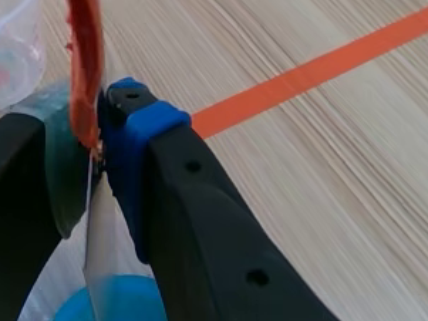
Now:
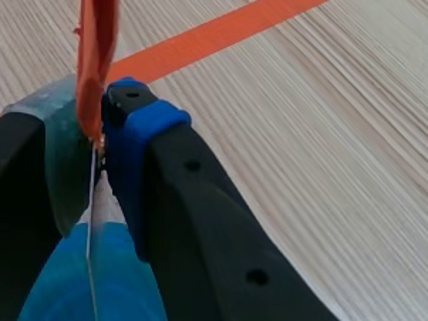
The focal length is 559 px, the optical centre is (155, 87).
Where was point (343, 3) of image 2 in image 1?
[338, 84]
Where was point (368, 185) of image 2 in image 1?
[348, 245]
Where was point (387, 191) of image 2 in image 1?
[363, 250]
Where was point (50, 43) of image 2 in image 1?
hidden
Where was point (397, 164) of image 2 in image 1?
[373, 227]
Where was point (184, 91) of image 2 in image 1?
hidden
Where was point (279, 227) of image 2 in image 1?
hidden
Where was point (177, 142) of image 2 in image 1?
on the gripper
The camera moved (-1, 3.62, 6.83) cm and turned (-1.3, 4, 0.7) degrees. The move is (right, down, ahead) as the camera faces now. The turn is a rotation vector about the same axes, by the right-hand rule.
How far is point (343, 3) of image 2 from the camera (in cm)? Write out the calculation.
Match in image 1: (338, 84)
Lens distortion: small
Without the rotation = (338, 84) rotated by (1.3, -4, -0.7) degrees = (296, 70)
Shift in y = 70 - 3 = 67 px
Pixels from centre = 70 - 87 = -17 px
Depth = (focal length * move down - pixels from centre * move ahead) / shift = (559 * 3.62 - (-17) * 6.83) / 67 = (2023.58 - (-116.11)) / 67 = 2139.69 / 67 = 31.9 cm
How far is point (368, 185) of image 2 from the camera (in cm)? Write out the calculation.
Match in image 1: (348, 245)
Lens distortion: small
Without the rotation = (348, 245) rotated by (1.3, -4, -0.7) degrees = (306, 226)
Shift in x = 306 - 368 = -62 px
Pixels from centre = 306 - 155 = 151 px
Depth = (focal length * move right - pixels from centre * move ahead) / shift = (559 * (-1) - 151 * 6.83) / (-62) = (-559 - 1031.33) / (-62) = -1590.33 / (-62) = 25.7 cm
